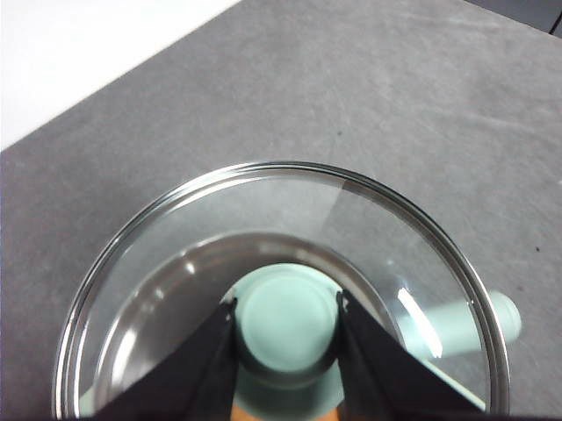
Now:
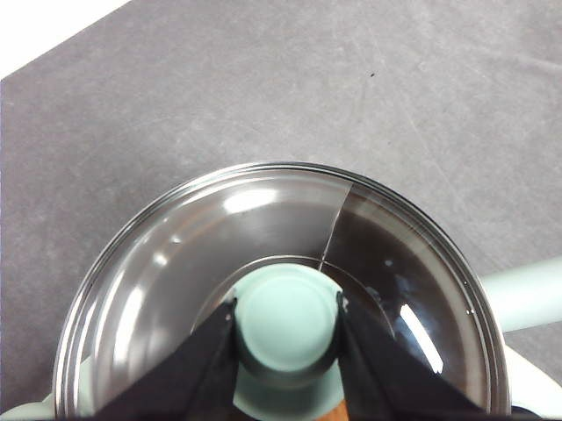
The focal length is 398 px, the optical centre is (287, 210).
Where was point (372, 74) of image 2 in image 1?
[339, 133]
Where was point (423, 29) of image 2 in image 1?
[384, 92]
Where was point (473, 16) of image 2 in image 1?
[428, 79]
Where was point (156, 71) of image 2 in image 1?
[151, 134]
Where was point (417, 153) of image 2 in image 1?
hidden
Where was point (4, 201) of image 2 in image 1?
[15, 252]
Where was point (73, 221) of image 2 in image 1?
[75, 269]
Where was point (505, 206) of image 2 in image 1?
hidden
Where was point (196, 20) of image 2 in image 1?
[186, 88]
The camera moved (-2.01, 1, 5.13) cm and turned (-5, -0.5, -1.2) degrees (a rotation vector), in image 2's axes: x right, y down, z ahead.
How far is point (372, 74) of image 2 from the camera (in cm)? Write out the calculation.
Match in image 1: (339, 133)
Lens distortion: small
Without the rotation = (339, 133) rotated by (5, 0.5, 1.2) degrees = (346, 97)
Parallax in x = 346 − 372 = -26 px
Pixels from centre = 346 − 287 = 59 px
Depth = (focal length × move right − pixels from centre × move ahead) ÷ parallax = (398 × (-2.01) − 59 × 5.13) ÷ (-26) = (-799.98 − 302.67) ÷ (-26) = -1102.65 ÷ (-26) = 42.4 cm
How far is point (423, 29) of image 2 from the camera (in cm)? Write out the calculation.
Match in image 1: (384, 92)
Lens distortion: small
Without the rotation = (384, 92) rotated by (5, 0.5, 1.2) degrees = (394, 55)
Parallax in x = 394 − 423 = -29 px
Pixels from centre = 394 − 287 = 107 px
Depth = (focal length × move right − pixels from centre × move ahead) ÷ parallax = (398 × (-2.01) − 107 × 5.13) ÷ (-29) = (-799.98 − 548.91) ÷ (-29) = -1348.89 ÷ (-29) = 46.5 cm
